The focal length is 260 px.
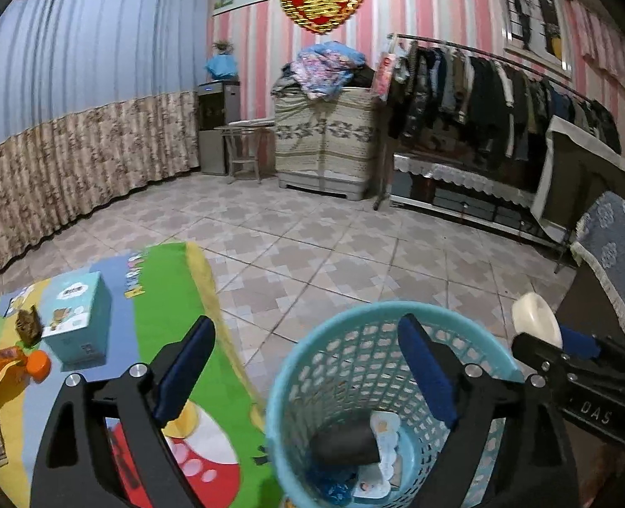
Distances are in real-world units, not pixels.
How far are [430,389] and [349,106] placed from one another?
185.5 cm

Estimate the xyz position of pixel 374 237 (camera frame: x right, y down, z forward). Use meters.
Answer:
(0.359, -0.096, 1.457)

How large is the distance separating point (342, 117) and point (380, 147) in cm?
42.5

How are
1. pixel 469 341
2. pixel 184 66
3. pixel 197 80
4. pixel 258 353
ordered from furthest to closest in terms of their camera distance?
pixel 197 80 → pixel 184 66 → pixel 258 353 → pixel 469 341

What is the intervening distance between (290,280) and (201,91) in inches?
91.62

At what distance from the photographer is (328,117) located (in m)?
1.658

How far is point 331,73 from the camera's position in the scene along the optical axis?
1.480 meters

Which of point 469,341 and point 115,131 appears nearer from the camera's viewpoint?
point 469,341

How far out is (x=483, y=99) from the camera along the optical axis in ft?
3.697

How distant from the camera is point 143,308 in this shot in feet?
0.846

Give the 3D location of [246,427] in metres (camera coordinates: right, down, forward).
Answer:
(-0.051, 0.136, 0.164)

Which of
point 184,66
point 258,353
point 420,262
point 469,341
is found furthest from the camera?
point 184,66

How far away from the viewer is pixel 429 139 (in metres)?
1.807

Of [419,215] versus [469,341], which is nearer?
[469,341]

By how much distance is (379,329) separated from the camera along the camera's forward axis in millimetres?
272

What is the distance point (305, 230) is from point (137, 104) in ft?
6.771

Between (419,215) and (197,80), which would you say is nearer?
(419,215)

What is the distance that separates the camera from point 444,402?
6.3 centimetres

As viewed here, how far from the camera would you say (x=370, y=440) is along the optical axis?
0.273 meters

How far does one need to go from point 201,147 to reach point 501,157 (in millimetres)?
2764

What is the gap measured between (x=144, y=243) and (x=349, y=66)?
1.857 metres

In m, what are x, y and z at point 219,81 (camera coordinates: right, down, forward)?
(-0.912, -1.707, 2.003)

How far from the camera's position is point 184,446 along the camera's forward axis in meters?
0.138
